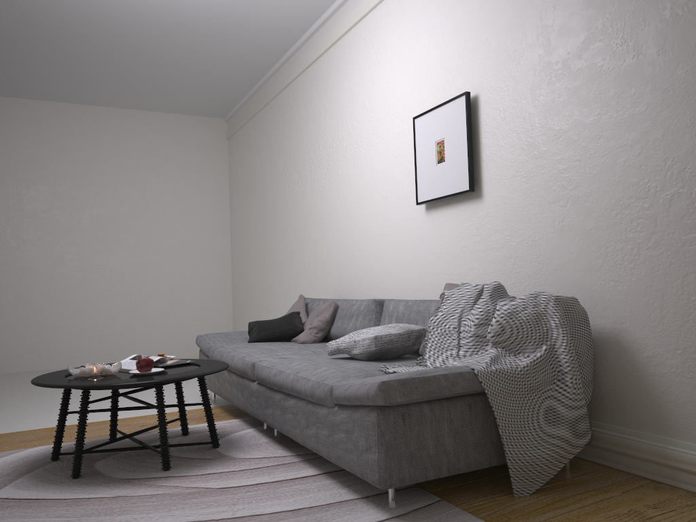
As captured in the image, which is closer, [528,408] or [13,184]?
[528,408]

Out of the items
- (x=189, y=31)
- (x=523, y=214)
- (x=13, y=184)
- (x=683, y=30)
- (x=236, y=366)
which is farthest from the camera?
(x=13, y=184)

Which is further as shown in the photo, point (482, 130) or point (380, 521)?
point (482, 130)

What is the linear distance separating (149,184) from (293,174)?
2698 mm

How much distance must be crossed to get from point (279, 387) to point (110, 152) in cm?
571

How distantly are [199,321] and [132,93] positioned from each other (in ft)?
9.68

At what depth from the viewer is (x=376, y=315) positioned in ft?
12.6

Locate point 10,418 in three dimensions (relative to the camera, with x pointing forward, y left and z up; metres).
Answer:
(4.28, 2.57, -1.11)

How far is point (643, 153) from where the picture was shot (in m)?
2.49

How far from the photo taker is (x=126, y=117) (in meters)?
7.66

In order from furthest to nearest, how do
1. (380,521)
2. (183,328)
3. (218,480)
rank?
(183,328), (218,480), (380,521)

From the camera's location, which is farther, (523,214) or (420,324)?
(420,324)

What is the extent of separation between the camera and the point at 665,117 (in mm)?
2398

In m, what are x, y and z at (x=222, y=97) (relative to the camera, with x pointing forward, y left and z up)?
(7.36, 1.83, 2.01)

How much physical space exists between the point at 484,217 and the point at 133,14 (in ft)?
12.0

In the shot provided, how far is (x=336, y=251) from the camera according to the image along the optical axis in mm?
5166

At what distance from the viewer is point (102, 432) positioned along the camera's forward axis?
3.67 metres

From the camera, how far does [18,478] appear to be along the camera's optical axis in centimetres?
275

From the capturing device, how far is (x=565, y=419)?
2376 millimetres

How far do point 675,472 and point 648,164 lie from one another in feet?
4.04

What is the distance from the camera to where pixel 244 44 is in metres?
5.81

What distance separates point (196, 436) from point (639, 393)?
2.36m

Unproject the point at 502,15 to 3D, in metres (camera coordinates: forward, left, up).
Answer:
(3.24, -0.70, 1.32)
